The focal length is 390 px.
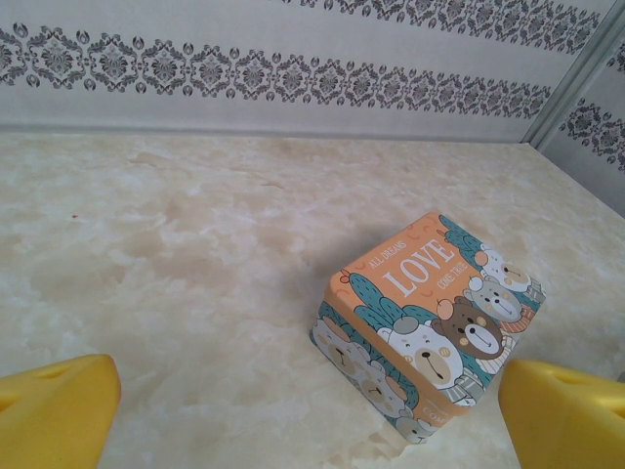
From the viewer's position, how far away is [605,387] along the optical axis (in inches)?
2.95

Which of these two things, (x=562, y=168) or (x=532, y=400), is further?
(x=562, y=168)

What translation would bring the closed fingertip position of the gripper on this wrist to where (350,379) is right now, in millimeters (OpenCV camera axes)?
(35, 81, 218)

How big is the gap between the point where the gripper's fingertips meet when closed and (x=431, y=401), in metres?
0.194

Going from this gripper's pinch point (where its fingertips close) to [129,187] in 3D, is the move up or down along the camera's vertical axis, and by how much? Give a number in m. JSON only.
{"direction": "up", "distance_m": 0.090}

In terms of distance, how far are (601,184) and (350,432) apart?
73.6 cm

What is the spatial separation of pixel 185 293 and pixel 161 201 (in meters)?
0.128

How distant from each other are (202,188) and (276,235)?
11.0 centimetres

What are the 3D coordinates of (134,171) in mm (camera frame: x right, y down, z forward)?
(-199, -77, 443)

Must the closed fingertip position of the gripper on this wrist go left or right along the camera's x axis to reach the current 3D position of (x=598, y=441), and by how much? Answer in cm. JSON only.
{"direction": "right", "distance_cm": 4.9}

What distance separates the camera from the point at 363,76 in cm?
60.6

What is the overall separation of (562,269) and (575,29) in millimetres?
478

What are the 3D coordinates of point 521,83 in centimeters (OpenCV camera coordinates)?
(41.6, -29.7, 73.2)

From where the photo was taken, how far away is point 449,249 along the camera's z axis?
1.155 feet

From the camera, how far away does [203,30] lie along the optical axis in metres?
0.483

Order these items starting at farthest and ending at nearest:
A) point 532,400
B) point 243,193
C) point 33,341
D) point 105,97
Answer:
point 105,97
point 243,193
point 33,341
point 532,400

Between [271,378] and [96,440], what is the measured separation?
0.742 ft

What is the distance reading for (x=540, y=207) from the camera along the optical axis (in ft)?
1.990

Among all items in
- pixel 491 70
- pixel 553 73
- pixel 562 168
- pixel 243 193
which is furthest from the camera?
pixel 562 168

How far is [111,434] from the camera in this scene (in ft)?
0.816

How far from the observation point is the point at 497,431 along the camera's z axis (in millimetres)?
311

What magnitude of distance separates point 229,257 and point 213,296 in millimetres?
51

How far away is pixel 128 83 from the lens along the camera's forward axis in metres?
0.493

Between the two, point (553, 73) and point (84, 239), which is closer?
point (84, 239)

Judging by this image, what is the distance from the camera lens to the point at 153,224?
0.391 metres

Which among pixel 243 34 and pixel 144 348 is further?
pixel 243 34

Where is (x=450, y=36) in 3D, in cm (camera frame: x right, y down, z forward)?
(23.2, -32.2, 61.0)
